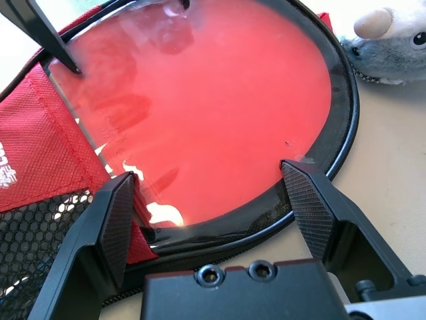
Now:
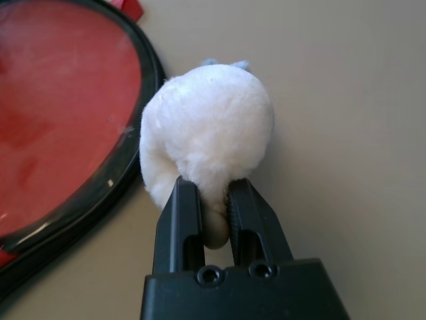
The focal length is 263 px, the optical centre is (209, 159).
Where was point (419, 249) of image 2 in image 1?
out of view
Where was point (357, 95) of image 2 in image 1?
out of view
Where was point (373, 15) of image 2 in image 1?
out of view
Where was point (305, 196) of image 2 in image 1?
out of view
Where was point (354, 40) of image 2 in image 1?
out of view
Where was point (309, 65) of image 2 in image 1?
out of view
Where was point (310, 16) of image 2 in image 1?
out of view
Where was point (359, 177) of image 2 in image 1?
out of view
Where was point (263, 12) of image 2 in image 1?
out of view
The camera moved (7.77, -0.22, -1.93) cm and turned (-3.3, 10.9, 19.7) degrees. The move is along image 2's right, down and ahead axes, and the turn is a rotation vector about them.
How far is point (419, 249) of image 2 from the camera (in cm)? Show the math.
In image 1: out of view, so can't triangulate
Estimated depth ~ 14.9 cm
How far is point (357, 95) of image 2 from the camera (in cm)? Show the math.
In image 1: out of view, so can't triangulate
Estimated depth ~ 17.1 cm
